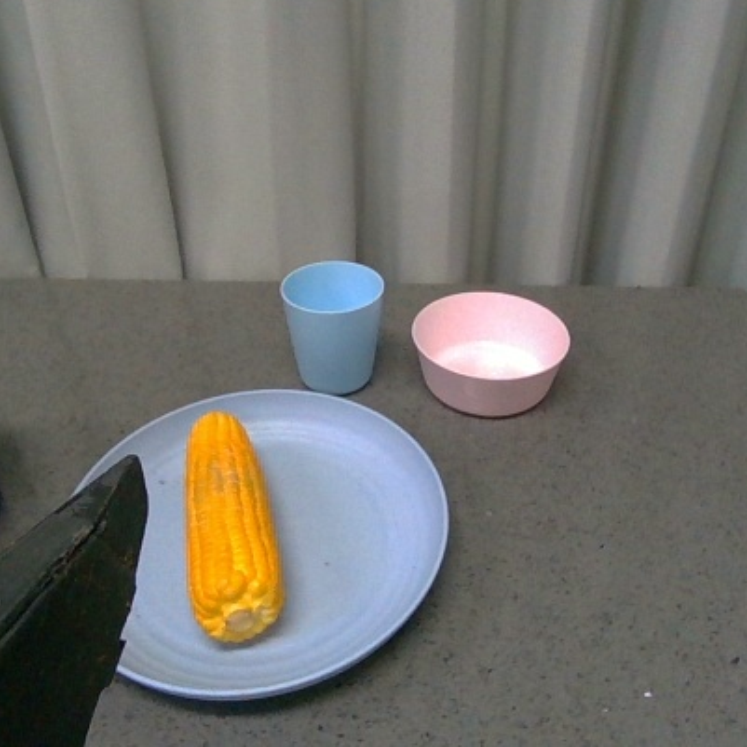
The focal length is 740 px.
In the tool frame, the up-or-down offset from the tool line to the corn is 9.0 inches down.
The planar move that aligns the end effector with the plate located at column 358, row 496 is 0.7 inches left and 10.6 inches down.
Counting only the direction the gripper points, the plate is ahead of the jaw tips by 10.8 inches.
Ignoring sideways offset, the corn is ahead of the fingertips along the approach axis by 7.3 inches.
